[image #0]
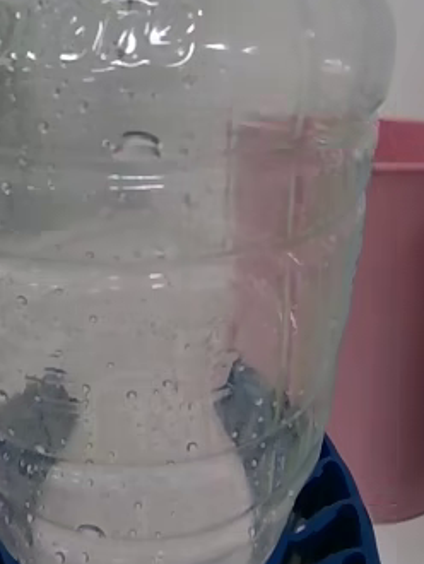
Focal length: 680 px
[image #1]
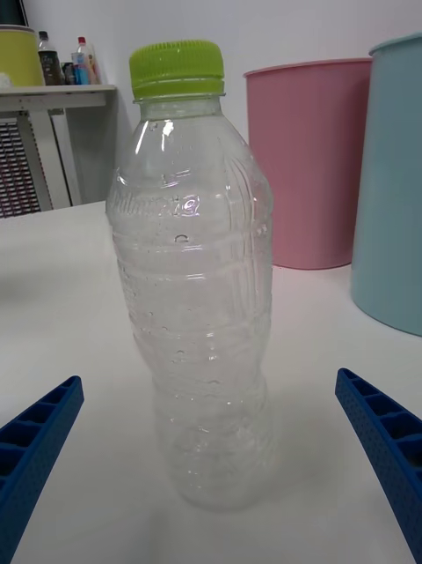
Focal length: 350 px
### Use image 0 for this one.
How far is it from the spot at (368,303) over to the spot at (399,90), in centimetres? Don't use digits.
twenty-seven centimetres

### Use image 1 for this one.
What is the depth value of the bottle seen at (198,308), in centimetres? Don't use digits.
twelve centimetres

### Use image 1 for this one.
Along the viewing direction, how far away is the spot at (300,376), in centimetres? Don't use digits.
twenty-six centimetres

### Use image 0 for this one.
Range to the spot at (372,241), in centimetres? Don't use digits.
thirty-six centimetres

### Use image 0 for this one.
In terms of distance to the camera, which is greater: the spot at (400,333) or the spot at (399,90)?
the spot at (399,90)

